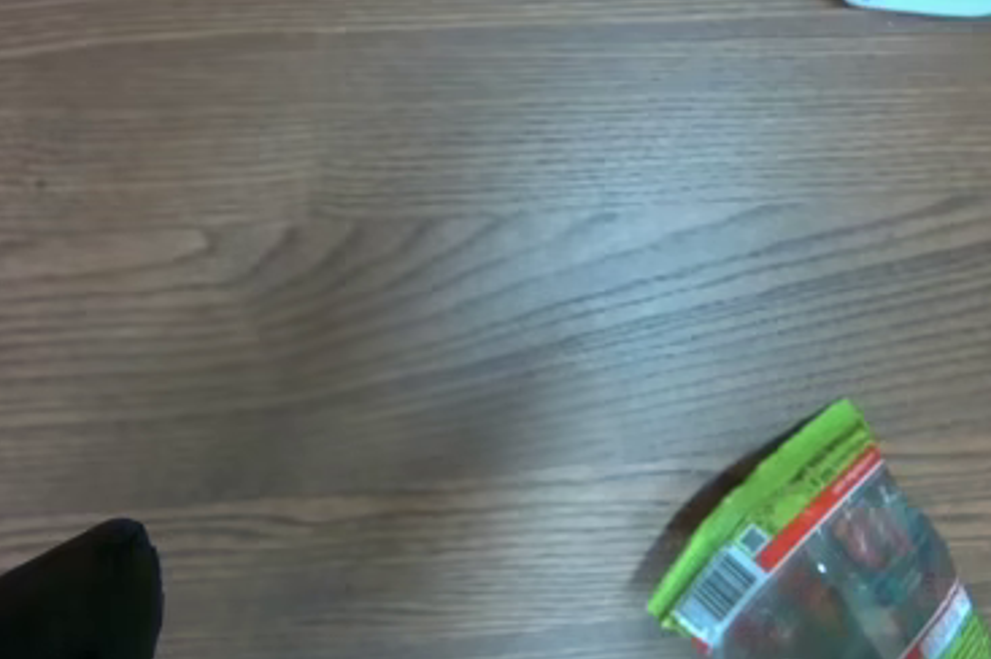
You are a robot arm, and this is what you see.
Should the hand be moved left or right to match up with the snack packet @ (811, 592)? Right.
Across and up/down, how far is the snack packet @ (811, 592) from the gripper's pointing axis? Right: 8.4 centimeters; down: 21.1 centimeters.
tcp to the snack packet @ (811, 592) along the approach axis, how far ~19.6 centimeters.
